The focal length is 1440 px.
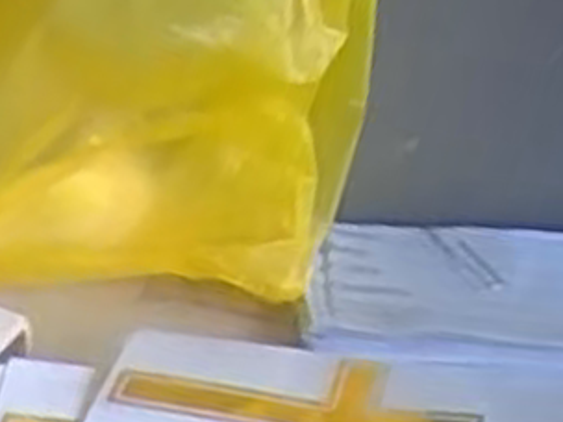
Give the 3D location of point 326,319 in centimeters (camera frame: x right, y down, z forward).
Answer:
(1.4, 3.4, 44.8)

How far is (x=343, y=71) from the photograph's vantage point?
0.446 metres

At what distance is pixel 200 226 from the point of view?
47.7 cm

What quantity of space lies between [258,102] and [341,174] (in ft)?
0.193

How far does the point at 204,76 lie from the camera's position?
1.410 ft

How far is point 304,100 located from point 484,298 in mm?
93

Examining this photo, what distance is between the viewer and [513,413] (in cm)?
40.8

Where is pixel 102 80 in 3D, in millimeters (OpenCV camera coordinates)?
(-53, -38, 426)

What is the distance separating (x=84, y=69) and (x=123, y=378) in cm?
9.5

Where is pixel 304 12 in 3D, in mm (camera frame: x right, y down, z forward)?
(7, -59, 431)

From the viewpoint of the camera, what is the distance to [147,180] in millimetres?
462

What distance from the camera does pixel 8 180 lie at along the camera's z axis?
447 mm

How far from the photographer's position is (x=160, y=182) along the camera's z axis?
46.2 centimetres

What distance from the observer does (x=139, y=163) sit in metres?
0.457

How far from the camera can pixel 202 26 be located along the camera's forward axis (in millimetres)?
412
